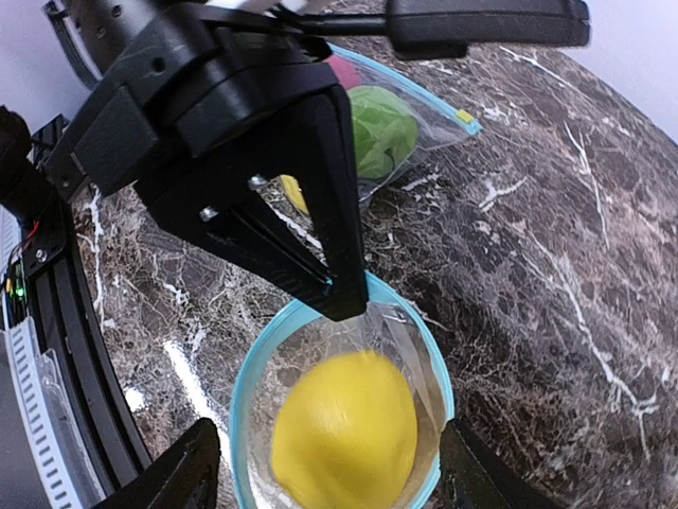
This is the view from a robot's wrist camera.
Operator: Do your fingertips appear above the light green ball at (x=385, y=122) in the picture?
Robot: No.
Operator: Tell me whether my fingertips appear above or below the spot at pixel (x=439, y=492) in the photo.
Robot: The fingertips appear above the spot at pixel (x=439, y=492) in the photo.
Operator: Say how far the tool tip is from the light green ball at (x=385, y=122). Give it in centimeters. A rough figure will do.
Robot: Around 23 centimeters to the light green ball at (x=385, y=122).
